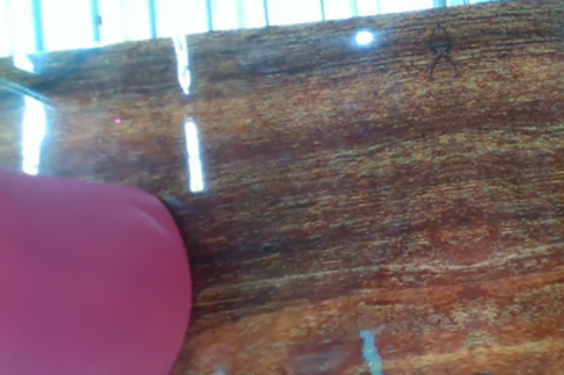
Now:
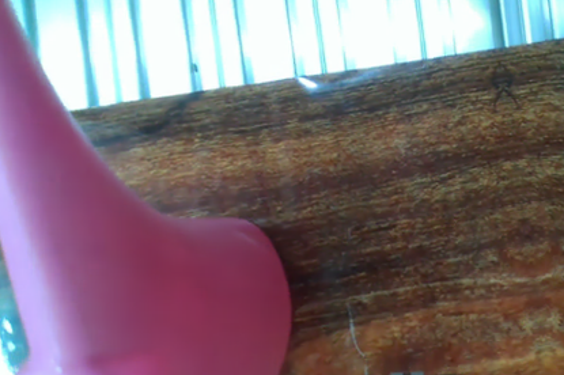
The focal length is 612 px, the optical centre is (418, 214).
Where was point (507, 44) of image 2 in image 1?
[448, 1]
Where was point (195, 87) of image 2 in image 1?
[97, 41]
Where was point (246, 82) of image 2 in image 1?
[153, 35]
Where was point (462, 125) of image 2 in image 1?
[395, 93]
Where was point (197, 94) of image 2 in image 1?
[98, 48]
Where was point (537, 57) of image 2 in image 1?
[481, 20]
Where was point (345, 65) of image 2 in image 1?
[266, 19]
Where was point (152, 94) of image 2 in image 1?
[48, 47]
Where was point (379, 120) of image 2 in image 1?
[301, 83]
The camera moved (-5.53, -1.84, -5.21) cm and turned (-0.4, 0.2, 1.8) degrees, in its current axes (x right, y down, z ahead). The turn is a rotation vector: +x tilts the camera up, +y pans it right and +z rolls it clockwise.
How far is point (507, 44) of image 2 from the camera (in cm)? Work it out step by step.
In image 1: (448, 1)
Lens distortion: small
Corrected for the turn = (448, 1) rotated by (0.4, -0.2, -1.8) degrees = (439, -5)
Parallax in x = 439 - 507 = -68 px
Pixels from centre = 439 - 418 = 21 px
Depth = (focal length · move right - pixels from centre · move ahead) / parallax = (612 · (-5.53) - 21 · (-5.21)) / (-68) = (-3384.36 - (-109.41)) / (-68) = -3274.95 / (-68) = 48.2 cm
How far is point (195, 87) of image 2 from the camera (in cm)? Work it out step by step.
In image 1: (97, 41)
Lens distortion: small
Corrected for the turn = (97, 41) rotated by (0.4, -0.2, -1.8) degrees = (88, 46)
Parallax in x = 88 - 195 = -107 px
Pixels from centre = 88 - 418 = -330 px
Depth = (focal length · move right - pixels from centre · move ahead) / parallax = (612 · (-5.53) - (-330) · (-5.21)) / (-107) = (-3384.36 - 1719.3) / (-107) = -5103.66 / (-107) = 47.7 cm
